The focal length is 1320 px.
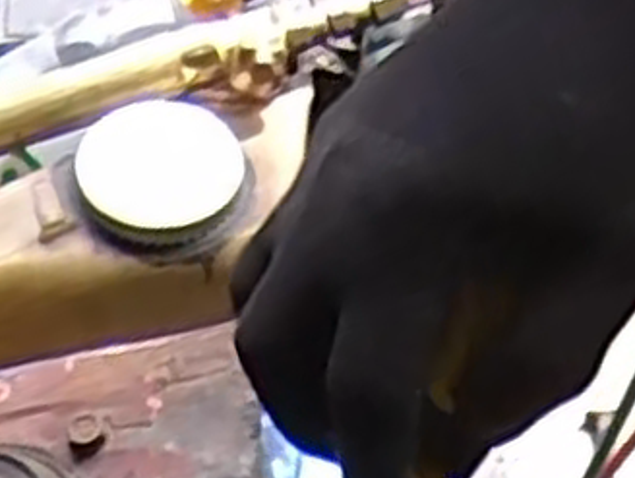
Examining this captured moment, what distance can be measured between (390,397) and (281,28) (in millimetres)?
317

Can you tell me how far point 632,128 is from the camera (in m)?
0.34

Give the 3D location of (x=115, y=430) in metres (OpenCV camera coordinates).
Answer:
(-0.078, 0.074, 0.507)

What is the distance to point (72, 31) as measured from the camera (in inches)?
25.74

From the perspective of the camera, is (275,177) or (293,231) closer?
(293,231)

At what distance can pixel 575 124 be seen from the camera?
0.34 m

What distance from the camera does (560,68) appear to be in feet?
1.11

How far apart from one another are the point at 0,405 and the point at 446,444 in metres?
0.22

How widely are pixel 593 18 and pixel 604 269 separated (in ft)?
0.22

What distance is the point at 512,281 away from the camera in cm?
33.5

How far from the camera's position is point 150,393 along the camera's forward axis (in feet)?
1.69

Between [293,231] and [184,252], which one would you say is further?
[184,252]

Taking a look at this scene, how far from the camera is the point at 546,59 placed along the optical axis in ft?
1.12

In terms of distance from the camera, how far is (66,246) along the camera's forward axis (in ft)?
1.83

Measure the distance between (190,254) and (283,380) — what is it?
0.21 meters

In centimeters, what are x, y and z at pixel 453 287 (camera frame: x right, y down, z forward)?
(3.5, 1.2, 33.5)

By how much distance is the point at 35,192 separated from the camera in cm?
57.0

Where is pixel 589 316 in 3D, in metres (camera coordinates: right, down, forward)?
(0.070, 0.020, 0.339)

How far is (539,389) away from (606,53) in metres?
0.09

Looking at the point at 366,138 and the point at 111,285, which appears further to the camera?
the point at 111,285

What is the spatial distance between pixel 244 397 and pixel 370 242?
193 mm
